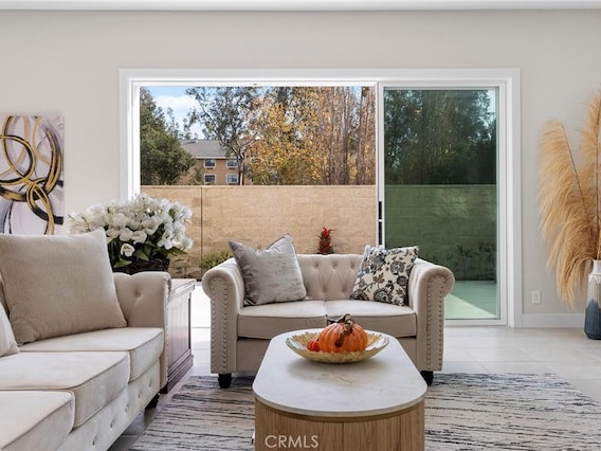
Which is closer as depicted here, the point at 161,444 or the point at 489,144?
the point at 161,444

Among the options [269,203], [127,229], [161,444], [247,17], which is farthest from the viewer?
[269,203]

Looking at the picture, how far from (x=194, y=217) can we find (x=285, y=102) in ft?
7.75

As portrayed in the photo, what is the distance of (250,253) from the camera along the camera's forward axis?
3770 millimetres

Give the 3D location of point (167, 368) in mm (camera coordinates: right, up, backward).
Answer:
(-750, -810, -3159)

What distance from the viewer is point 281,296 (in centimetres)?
373

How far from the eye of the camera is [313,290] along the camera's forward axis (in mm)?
4027

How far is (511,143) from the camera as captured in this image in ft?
16.7

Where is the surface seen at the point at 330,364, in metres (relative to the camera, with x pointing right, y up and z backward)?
(0.12, -0.55, -2.22)

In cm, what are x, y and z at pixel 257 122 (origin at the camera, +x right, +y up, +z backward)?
(-69, 167, -903)

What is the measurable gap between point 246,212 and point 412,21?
14.6 ft

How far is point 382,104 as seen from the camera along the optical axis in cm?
521

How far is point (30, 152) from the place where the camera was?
16.6 ft

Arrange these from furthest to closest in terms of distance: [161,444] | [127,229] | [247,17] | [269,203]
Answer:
[269,203] → [247,17] → [127,229] → [161,444]

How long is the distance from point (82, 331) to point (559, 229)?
4.14 m

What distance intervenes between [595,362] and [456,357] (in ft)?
3.08

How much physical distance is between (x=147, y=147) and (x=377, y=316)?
6401mm

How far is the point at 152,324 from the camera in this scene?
2.95 m

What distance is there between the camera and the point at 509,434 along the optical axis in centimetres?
260

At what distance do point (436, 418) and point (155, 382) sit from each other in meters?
1.46

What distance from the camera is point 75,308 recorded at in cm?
269

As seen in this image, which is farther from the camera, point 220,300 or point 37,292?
point 220,300

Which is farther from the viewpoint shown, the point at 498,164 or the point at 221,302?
the point at 498,164
